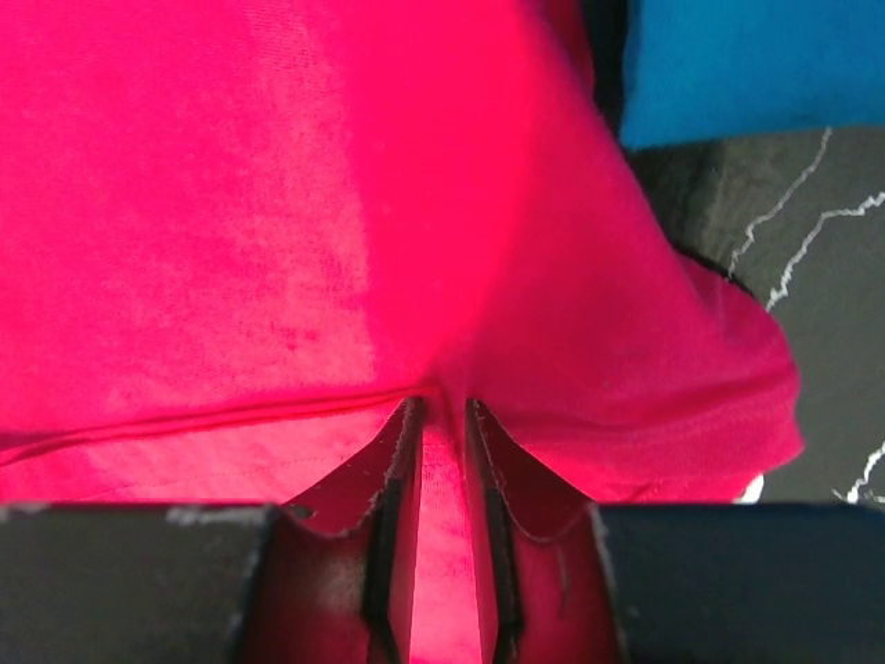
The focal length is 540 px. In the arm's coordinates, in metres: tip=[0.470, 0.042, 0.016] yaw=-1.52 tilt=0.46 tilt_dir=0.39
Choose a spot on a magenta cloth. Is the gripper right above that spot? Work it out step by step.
Magenta cloth: pixel (286, 217)
Spot straight below the gripper: (442, 407)
Error right in the picture ≈ -0.038 m
Error up in the picture ≈ 0.051 m
Picture right, in the arm's axes = (cos(yaw), sin(yaw)) = (cos(-1.52), sin(-1.52)) = (0.051, -0.999)
Picture up, in the arm's axes = (-sin(yaw), cos(yaw)) = (0.999, 0.051)
Move = error right × picture right + error up × picture up = -0.038 × (0.051, -0.999) + 0.051 × (0.999, 0.051) = (0.049, 0.041) m
Goal = tip + move = (0.470, 0.042) + (0.049, 0.041) = (0.519, 0.083) m
Distance to move = √(0.049² + 0.041²) = 0.064 m
Lined up (within 0.02 m)? 0.064 ≥ 0.02, so no
